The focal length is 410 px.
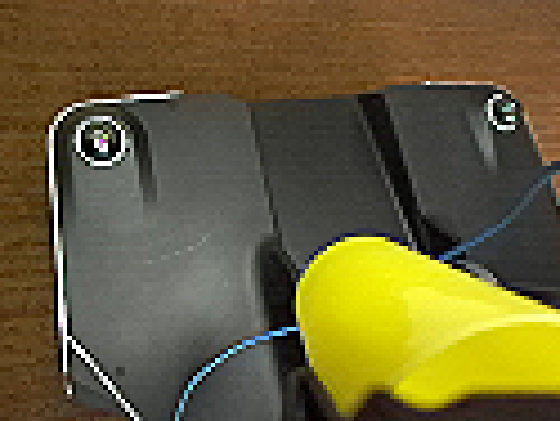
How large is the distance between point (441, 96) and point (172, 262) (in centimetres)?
43.3

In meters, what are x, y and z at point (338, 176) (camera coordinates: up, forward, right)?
(0.044, 0.534, 0.074)

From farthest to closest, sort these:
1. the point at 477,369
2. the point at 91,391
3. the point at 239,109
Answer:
the point at 239,109, the point at 91,391, the point at 477,369

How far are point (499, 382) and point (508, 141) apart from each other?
521 millimetres

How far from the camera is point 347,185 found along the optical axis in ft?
1.750

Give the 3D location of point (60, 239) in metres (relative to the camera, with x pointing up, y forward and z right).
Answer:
(-0.029, 0.385, -0.217)

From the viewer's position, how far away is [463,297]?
14.5cm

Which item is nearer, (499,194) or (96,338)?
(96,338)

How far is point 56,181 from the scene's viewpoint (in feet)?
1.303

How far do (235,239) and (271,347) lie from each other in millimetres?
115

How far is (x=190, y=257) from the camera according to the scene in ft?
1.357

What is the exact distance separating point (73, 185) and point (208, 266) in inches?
6.30

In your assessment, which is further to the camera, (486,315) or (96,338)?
(96,338)

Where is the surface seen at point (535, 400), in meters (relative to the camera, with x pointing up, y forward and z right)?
(-0.038, 0.085, 0.050)

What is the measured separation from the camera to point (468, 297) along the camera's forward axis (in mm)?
145

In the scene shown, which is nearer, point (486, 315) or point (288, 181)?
point (486, 315)

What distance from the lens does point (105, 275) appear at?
1.268 ft

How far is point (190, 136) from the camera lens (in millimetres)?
451

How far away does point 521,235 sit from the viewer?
0.568 meters

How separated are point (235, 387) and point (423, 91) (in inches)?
17.92

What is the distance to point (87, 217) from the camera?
395 mm

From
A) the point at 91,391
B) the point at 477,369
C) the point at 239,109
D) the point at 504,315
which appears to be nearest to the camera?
the point at 504,315

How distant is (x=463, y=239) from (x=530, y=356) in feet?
1.273
